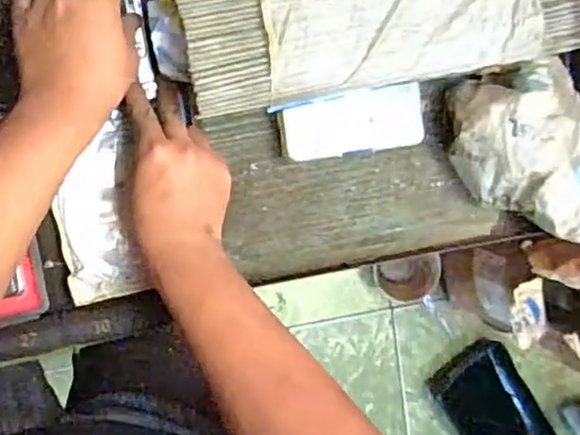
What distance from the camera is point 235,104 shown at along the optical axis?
1.610 ft

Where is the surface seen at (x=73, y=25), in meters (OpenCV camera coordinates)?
(-0.151, -0.134, 0.424)

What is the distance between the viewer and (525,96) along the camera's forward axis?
0.572 metres

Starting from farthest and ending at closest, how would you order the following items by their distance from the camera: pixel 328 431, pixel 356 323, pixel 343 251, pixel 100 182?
pixel 356 323
pixel 343 251
pixel 100 182
pixel 328 431

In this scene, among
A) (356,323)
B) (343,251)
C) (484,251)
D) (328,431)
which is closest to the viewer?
(328,431)

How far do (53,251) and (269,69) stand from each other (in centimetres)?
23.9

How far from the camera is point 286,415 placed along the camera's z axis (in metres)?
0.428

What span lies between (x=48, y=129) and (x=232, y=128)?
0.673 ft

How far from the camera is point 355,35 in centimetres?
50.7

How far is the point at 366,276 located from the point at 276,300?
0.673ft

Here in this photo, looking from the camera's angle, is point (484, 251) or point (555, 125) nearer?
point (555, 125)

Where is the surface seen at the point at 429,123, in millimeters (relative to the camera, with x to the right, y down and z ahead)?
(128, -90, 627)

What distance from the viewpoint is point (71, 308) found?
0.532 metres

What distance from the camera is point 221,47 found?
0.476 meters

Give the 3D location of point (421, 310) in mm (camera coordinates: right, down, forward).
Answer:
(276, 198, 1486)

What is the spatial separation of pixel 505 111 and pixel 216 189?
0.253 meters

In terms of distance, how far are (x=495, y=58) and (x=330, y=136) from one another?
0.477 ft

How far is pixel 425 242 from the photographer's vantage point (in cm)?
64.3

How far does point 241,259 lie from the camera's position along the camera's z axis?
23.19 inches

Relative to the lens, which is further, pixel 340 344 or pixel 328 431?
pixel 340 344

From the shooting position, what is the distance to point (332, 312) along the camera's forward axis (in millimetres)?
1440

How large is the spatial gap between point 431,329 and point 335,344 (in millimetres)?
213

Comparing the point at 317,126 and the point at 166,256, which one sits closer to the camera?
the point at 166,256
